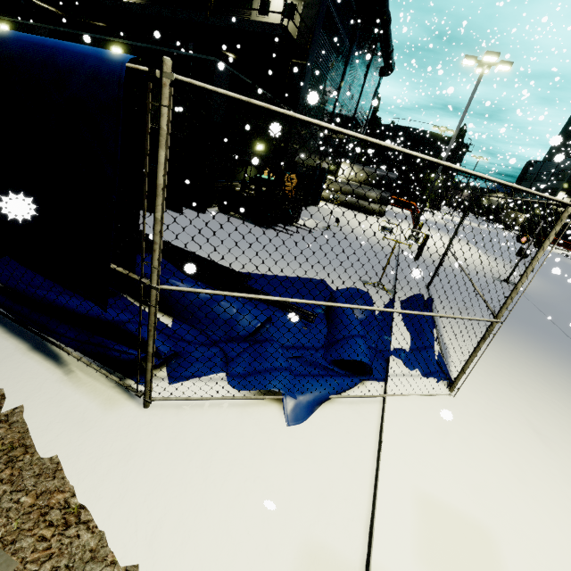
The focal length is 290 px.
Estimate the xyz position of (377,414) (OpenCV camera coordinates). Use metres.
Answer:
(1.27, 1.77, 3.93)

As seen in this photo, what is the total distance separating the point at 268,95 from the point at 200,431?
48.0 ft

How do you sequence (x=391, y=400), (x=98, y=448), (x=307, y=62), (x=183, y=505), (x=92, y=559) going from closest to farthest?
1. (x=92, y=559)
2. (x=183, y=505)
3. (x=98, y=448)
4. (x=391, y=400)
5. (x=307, y=62)

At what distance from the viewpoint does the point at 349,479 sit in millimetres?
2990

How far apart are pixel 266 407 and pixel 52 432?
84.7 inches

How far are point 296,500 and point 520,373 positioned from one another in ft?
17.9

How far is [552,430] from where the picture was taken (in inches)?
170

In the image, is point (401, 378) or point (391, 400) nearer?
point (391, 400)

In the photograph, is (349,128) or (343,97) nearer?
(343,97)

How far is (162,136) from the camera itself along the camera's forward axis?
2.03m

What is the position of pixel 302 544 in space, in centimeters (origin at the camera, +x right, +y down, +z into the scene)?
(14, 217, 239)

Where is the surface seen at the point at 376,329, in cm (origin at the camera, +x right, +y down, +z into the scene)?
(185, 90, 579)

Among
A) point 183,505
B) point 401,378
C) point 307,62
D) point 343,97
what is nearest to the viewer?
point 183,505

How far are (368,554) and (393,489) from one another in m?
0.64

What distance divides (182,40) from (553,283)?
998 inches

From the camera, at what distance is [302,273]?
805 cm

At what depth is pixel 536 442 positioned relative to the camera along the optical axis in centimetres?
400

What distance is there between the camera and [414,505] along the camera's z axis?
276cm

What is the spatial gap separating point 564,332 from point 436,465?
851 cm

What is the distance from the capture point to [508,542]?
2.67 meters

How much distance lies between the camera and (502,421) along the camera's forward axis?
4.21m

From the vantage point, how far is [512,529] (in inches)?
110
